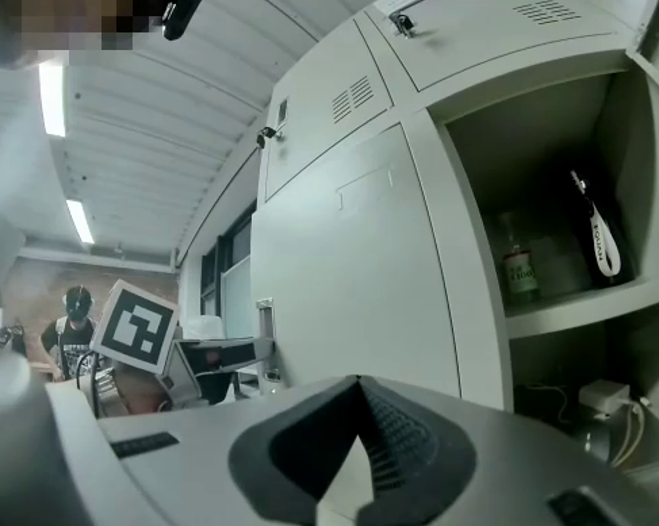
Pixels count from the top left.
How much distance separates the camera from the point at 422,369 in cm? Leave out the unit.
13.4
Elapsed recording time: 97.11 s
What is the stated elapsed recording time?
97.11 seconds
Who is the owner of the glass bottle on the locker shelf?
The photo does not show who owns the bottle.
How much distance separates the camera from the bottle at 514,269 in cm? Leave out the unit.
31.8
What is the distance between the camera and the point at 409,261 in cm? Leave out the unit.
15.7
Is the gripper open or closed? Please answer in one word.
Open
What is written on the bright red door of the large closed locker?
The locker door is pale grey, not red.
